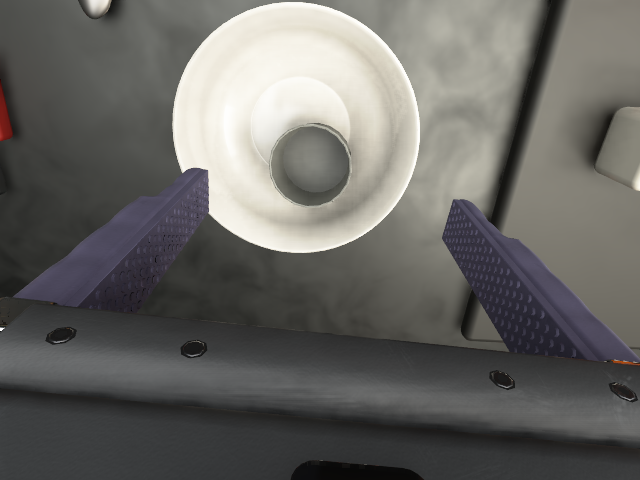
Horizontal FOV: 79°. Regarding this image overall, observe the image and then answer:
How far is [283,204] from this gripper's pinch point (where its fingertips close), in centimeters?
18.8

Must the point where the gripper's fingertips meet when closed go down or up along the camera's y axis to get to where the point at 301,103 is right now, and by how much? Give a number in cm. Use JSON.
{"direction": "up", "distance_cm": 10.9}

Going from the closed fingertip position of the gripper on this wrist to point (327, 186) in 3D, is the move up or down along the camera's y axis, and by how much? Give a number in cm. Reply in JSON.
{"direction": "up", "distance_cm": 3.4}

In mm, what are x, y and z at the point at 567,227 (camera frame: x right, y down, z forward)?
(253, -13, 394)

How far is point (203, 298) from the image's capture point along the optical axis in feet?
1.541

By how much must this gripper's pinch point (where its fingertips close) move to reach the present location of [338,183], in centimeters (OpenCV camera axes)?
(1.3, -3.7, 17.4)

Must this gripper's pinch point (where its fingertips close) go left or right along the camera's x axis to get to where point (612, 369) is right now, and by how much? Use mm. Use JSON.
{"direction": "right", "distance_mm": 56}

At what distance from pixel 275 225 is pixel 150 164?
0.146 meters

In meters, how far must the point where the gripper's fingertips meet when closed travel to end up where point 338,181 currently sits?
0.178

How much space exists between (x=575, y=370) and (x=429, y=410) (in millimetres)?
36

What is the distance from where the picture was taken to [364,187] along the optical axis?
1.229 feet

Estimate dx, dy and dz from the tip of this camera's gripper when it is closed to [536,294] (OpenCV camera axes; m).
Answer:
(0.066, 0.037, -0.082)

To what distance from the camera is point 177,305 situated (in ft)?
1.558

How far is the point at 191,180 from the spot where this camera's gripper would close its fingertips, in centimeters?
7.1

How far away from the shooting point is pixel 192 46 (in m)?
0.345

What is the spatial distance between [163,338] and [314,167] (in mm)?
320

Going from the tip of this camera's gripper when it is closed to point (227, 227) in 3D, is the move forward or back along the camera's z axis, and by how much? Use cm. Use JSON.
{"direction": "forward", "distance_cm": 14.0}

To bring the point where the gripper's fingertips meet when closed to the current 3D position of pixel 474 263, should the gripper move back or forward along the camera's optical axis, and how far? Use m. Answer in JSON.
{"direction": "back", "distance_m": 0.037}

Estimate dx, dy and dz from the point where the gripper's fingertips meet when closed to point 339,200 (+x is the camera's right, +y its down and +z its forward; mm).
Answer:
(14, -21, 178)

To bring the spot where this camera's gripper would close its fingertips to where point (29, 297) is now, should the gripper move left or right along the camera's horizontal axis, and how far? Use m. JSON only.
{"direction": "left", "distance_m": 0.076}
